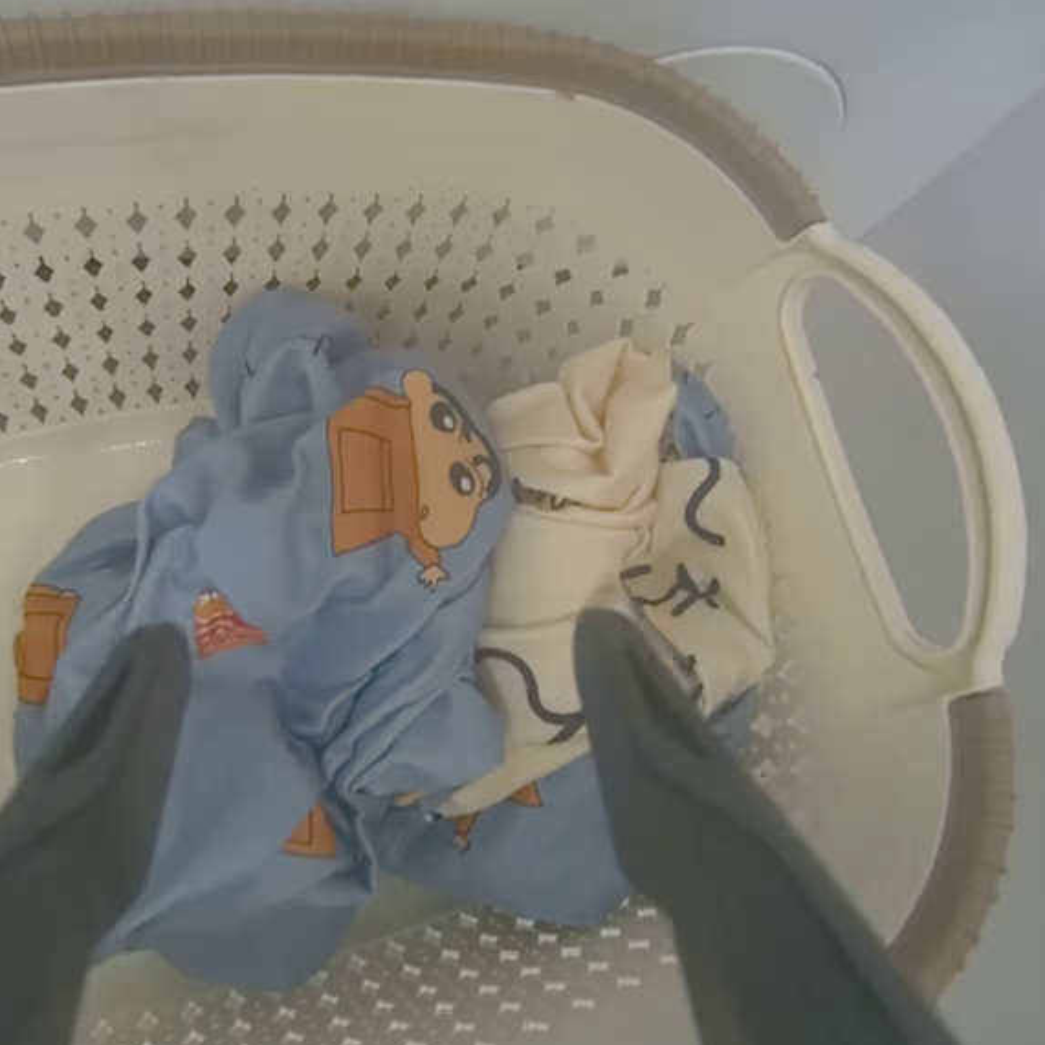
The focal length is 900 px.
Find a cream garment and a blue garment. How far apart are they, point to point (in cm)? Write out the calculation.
Cream garment: at (633, 523), depth ≈ 22.5 cm
Blue garment: at (307, 538), depth ≈ 21.3 cm
Difference across the image ≈ 8.0 cm
Depth difference = 22.5 - 21.3 = 1.2 cm
Total distance = √(difference across the image² + depth difference²) = √(8.0² + 1.2²) = 8.1 cm
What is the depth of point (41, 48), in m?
0.187
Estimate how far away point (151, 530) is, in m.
0.220
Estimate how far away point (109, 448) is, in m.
0.301
